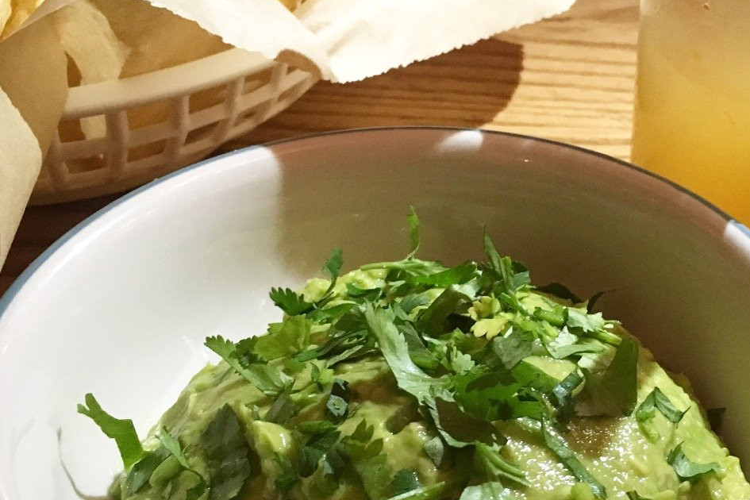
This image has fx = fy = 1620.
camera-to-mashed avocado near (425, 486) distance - 26 centimeters
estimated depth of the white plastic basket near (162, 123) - 40 centimeters
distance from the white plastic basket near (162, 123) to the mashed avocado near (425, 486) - 16 centimeters
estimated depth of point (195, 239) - 33 centimeters
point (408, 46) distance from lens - 42 centimeters
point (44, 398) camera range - 29 centimeters
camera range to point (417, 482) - 26 centimeters
